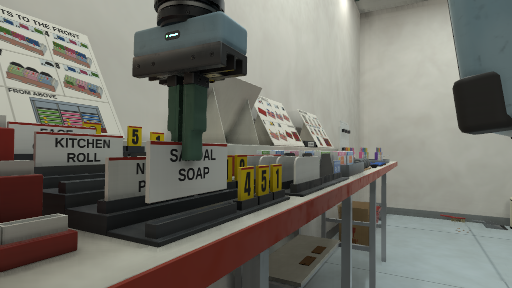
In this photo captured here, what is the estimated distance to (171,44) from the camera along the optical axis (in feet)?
0.948

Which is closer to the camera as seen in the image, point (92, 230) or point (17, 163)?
point (17, 163)

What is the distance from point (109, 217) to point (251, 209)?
0.170 metres

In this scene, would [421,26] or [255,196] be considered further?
[421,26]

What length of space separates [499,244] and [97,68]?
3762 millimetres

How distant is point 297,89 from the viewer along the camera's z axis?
2.276 metres

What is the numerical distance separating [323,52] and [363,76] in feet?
6.497

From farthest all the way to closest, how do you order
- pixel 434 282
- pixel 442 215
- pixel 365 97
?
pixel 365 97 > pixel 442 215 > pixel 434 282

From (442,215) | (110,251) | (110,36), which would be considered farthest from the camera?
(442,215)

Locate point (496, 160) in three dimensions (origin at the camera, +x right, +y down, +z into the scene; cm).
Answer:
(301.8, 20.7, 382.3)

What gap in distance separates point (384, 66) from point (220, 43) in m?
4.736

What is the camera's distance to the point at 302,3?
93.39 inches

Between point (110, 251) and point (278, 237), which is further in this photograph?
point (278, 237)

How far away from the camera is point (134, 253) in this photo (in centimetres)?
23.7

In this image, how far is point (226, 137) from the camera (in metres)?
1.368

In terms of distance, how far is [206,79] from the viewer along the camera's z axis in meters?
0.306

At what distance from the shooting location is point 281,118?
1.691 metres

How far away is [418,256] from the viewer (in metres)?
2.623

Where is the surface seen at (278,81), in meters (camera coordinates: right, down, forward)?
(0.145, -0.404, 1.970)

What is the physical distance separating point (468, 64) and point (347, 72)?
3.782 m

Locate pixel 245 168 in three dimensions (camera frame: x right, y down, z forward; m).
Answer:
(-0.014, 0.032, 0.398)

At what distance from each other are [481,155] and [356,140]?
153.1 cm

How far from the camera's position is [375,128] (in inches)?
177.40
